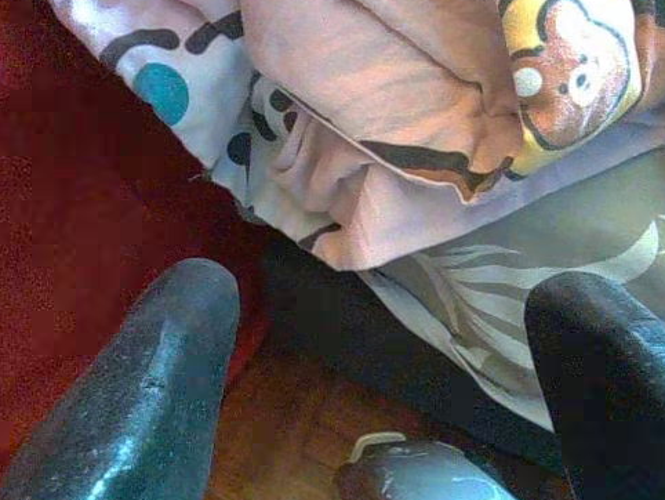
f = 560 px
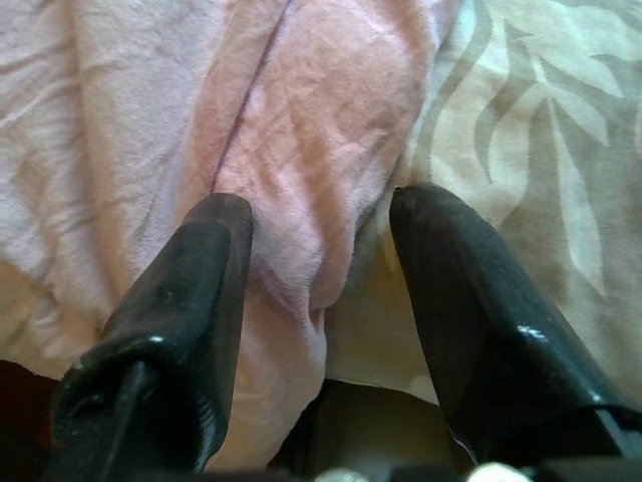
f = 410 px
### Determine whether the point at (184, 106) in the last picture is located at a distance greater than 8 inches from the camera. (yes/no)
No

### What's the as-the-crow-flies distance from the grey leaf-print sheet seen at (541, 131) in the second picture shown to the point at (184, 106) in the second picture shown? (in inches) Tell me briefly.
~4 inches

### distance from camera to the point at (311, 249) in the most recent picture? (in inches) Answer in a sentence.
The point at (311, 249) in the most recent picture sits about 4 inches away.

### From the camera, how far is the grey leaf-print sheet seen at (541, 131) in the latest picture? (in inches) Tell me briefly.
4 inches from the camera.

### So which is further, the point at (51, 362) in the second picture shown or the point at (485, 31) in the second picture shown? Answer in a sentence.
The point at (51, 362) in the second picture shown is further away.

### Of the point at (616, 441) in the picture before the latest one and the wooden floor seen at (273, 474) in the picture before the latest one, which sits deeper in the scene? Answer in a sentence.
The farther one is the wooden floor seen at (273, 474) in the picture before the latest one.

